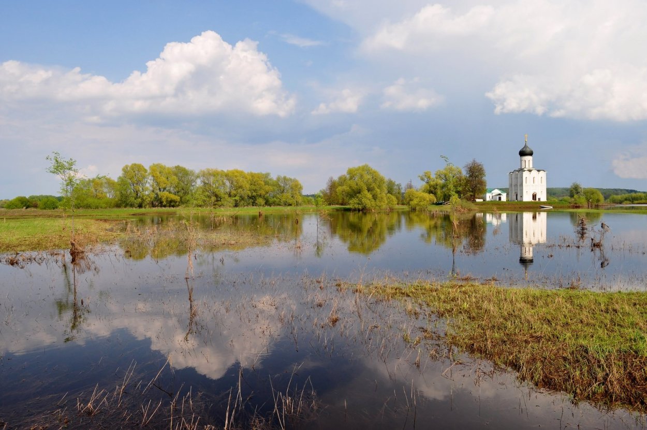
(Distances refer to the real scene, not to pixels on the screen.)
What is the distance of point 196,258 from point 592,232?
4131cm

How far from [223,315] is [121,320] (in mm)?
3622

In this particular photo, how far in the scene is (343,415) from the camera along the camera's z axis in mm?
7324

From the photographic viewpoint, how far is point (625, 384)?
24.9 ft

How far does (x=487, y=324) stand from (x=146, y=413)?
9771 mm

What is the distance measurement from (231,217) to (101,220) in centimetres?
2163

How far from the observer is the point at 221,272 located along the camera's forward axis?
20.8m

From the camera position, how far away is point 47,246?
29141mm

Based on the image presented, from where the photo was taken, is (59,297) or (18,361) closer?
(18,361)

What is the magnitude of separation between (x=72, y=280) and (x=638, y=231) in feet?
173

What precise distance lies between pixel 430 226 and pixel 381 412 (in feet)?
149

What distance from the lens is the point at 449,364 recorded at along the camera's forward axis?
30.0 feet

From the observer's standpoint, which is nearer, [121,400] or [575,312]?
[121,400]

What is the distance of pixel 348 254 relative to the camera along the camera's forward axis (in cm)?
2703

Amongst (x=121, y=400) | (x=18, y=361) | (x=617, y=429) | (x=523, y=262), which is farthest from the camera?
(x=523, y=262)

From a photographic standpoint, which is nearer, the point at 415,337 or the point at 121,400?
the point at 121,400

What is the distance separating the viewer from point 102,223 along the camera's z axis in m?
52.0

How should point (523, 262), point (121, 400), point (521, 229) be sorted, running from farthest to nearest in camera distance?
1. point (521, 229)
2. point (523, 262)
3. point (121, 400)

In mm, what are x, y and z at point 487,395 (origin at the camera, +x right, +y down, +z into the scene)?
(3637, 4005, 7828)

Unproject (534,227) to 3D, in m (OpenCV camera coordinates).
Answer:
(28.29, 1.70, 47.28)

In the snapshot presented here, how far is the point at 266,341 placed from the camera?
10.9 meters

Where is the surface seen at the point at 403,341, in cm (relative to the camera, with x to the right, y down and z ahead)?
(241, 380, 1058)

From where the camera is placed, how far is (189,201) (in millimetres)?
35781
